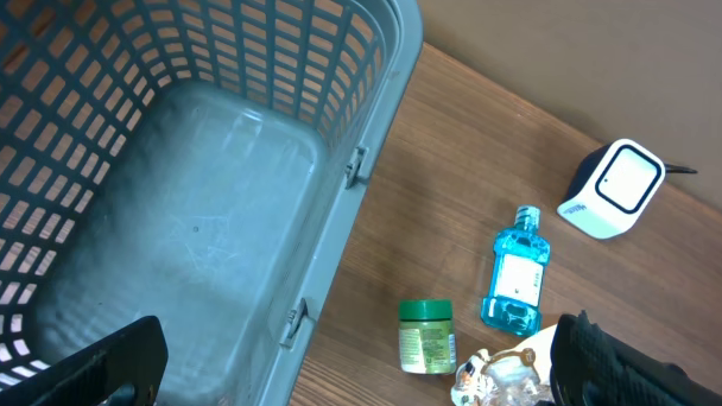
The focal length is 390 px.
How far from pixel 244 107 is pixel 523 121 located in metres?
0.430

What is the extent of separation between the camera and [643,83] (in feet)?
1.701

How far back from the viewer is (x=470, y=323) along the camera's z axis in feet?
1.702

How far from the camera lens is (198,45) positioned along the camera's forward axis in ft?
1.410

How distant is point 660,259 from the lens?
0.599 m

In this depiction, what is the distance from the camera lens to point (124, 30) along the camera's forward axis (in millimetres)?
381

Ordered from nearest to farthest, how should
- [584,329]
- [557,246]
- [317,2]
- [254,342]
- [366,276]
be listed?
[584,329] → [317,2] → [254,342] → [366,276] → [557,246]

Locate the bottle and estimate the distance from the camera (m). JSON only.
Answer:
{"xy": [517, 277], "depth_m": 0.512}

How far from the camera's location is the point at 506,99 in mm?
624

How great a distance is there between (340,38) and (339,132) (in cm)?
10.9

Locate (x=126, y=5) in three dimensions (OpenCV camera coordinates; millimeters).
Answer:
(-225, -190, 366)

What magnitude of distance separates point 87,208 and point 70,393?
43.8 centimetres

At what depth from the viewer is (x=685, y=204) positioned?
0.634 metres

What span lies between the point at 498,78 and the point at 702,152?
318 mm

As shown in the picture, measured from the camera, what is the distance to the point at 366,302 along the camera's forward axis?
19.76 inches

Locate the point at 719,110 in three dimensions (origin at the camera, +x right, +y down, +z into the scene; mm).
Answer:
(472, -121, 501)

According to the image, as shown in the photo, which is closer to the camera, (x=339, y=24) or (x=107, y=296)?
(x=339, y=24)

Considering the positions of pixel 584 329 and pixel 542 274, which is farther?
pixel 542 274
